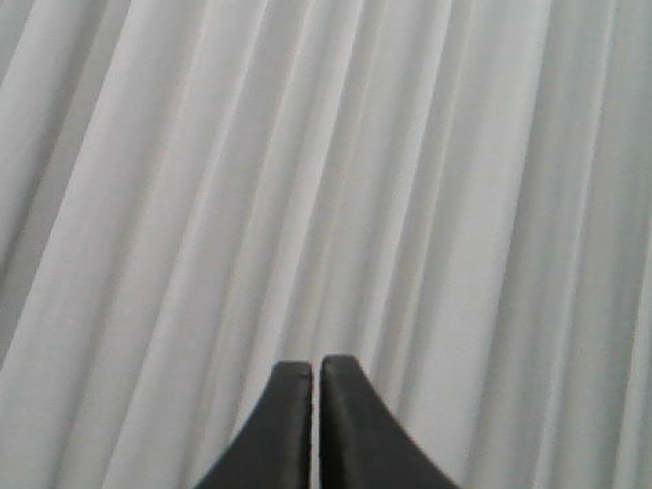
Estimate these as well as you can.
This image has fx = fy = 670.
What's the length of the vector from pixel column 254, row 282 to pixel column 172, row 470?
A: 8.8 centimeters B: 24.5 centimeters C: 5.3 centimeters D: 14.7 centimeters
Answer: B
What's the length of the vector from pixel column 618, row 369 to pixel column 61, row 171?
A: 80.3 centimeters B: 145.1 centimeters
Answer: A
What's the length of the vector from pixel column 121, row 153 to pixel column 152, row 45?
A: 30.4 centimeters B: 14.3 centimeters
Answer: B
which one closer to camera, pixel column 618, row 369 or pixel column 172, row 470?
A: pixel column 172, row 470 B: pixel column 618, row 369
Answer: A
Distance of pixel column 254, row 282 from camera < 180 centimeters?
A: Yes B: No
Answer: A
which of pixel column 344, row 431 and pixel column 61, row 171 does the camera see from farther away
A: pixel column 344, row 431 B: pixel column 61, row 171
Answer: B
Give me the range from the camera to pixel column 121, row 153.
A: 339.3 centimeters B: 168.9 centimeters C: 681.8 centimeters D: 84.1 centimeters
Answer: D
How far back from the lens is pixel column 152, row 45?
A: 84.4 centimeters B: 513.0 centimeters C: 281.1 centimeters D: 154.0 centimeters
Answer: A
